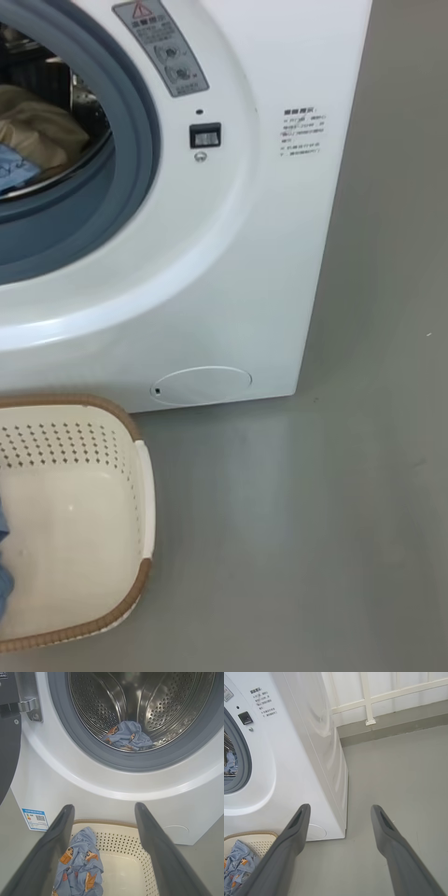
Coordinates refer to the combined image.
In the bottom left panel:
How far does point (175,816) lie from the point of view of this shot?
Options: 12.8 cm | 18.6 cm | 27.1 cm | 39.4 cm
39.4 cm
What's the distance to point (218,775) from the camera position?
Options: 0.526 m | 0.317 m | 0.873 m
0.317 m
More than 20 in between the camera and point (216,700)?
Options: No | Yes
No
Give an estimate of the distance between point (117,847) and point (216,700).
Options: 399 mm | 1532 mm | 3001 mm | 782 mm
399 mm
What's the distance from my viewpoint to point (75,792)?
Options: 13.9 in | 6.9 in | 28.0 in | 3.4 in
13.9 in
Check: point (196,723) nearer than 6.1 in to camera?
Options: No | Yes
No
